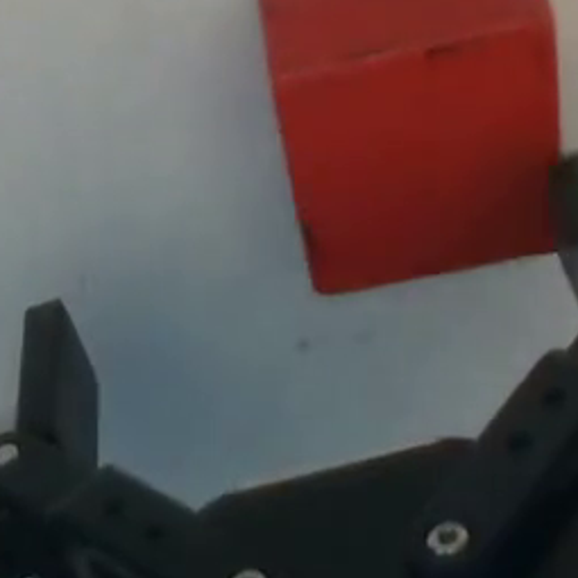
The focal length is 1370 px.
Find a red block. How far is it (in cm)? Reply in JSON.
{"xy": [413, 94], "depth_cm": 24.0}
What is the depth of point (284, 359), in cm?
34.8
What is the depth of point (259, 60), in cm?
29.2
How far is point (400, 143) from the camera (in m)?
0.25
